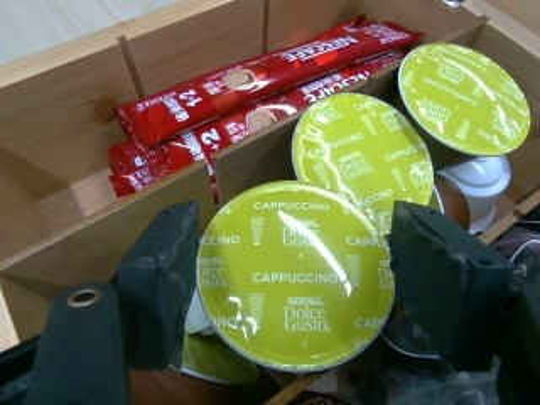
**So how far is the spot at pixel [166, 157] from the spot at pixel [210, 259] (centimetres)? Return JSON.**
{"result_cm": 7.7}

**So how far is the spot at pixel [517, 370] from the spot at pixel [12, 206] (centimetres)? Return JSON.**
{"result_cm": 16.5}

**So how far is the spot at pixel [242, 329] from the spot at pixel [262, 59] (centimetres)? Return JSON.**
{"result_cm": 12.9}

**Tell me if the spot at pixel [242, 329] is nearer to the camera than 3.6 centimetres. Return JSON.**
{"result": false}

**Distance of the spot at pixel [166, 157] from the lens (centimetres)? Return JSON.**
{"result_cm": 14.9}

